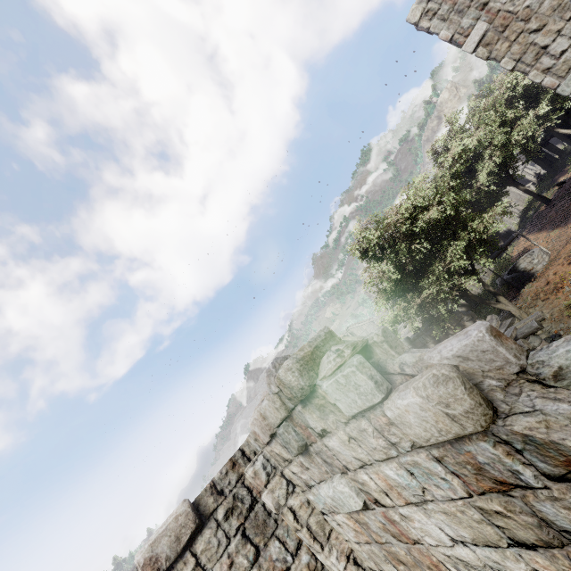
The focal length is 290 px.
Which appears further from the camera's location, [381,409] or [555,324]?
[555,324]

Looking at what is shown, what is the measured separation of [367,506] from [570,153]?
121 feet

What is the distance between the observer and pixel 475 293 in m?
23.8

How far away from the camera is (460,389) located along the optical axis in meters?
1.76

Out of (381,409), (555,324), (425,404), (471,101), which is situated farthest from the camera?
(471,101)

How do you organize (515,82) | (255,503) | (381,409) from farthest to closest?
(515,82), (255,503), (381,409)

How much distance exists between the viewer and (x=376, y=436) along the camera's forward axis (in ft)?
8.29

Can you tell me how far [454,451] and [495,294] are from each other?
41.1ft

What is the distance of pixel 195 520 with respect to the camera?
3967mm

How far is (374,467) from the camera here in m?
2.77

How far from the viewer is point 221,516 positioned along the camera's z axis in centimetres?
414

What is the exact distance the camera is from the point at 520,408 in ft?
5.81

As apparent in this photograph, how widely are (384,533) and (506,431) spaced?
246cm

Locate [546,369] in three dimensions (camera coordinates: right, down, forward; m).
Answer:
(1.67, 0.54, 1.83)

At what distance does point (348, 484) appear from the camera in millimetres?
3209

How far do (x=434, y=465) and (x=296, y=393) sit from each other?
129cm

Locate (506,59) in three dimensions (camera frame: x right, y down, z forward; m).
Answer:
(6.45, -6.60, 8.34)

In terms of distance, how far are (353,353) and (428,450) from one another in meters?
0.89

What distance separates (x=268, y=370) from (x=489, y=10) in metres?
11.7

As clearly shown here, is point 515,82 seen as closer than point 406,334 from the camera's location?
No

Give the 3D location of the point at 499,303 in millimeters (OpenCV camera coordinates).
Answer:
(8858, 758, 11836)

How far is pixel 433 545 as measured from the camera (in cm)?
271

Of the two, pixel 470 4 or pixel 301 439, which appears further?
pixel 470 4
